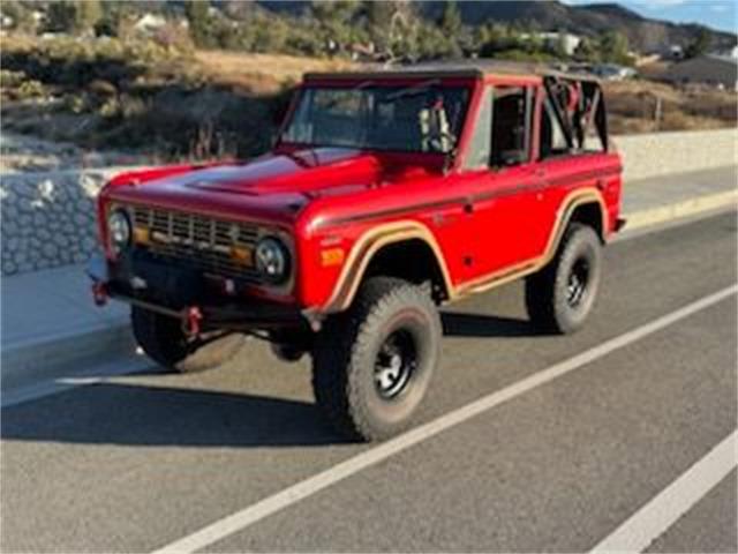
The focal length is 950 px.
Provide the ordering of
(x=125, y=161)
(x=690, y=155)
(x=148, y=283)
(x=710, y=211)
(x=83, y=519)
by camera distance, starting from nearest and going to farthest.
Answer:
1. (x=83, y=519)
2. (x=148, y=283)
3. (x=710, y=211)
4. (x=690, y=155)
5. (x=125, y=161)

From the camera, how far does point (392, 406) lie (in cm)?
509

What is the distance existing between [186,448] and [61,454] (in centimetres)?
62

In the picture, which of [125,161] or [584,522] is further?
[125,161]

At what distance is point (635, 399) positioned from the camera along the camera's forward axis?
18.8 feet

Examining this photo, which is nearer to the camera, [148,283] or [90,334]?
[148,283]

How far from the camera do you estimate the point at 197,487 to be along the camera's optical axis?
4.44m

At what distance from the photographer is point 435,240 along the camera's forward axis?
5.30 m

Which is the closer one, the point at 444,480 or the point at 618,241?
the point at 444,480

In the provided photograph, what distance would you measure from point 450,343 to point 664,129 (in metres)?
21.3

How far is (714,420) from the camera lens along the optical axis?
17.9 ft

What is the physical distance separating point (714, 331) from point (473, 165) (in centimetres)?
277

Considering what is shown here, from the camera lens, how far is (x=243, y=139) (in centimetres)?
2986

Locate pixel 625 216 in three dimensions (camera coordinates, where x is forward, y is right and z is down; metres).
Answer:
(12.30, 3.33, -0.79)

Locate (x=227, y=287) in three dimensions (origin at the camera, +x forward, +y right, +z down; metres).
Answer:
(4.93, -0.74, 0.06)

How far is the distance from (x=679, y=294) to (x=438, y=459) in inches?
178

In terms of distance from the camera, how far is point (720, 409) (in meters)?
5.65

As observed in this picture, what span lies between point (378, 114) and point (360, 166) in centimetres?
59

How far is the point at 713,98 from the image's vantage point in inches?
1722

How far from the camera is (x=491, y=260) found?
593cm

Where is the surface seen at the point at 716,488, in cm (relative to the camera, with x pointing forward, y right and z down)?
(459, 168, 102)

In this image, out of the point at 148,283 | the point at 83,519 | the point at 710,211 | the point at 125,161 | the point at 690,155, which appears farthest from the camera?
the point at 125,161

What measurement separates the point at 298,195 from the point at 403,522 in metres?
1.72
